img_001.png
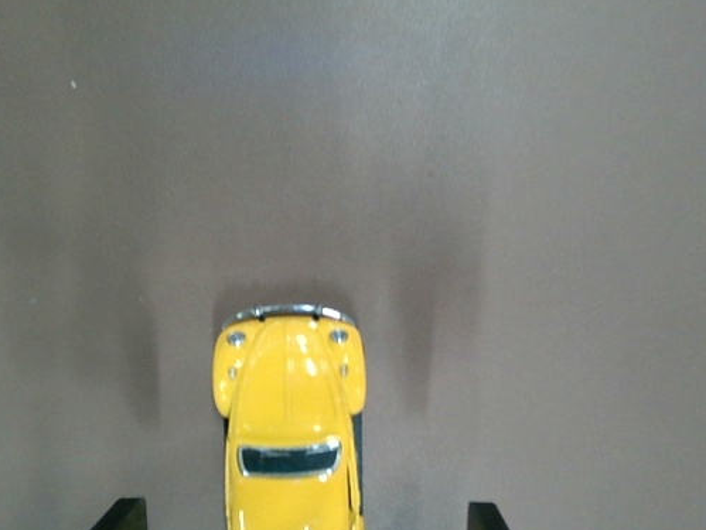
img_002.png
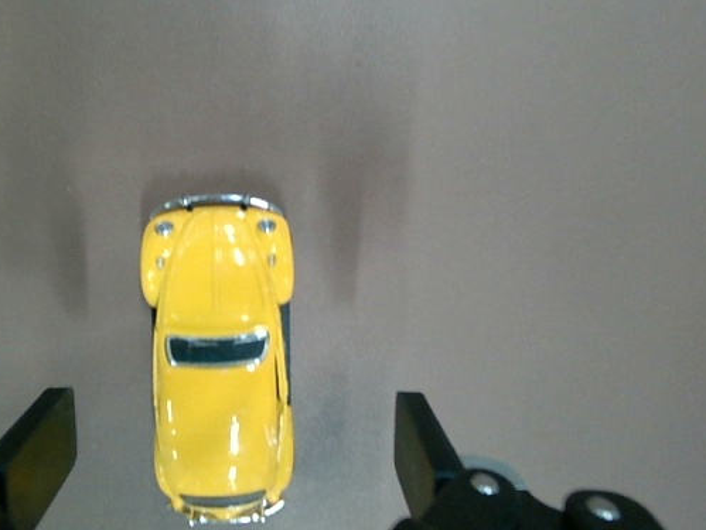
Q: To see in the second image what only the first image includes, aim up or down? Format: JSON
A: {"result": "up"}
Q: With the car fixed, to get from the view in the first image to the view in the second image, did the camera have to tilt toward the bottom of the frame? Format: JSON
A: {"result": "yes"}
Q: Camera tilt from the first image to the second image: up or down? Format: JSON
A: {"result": "down"}
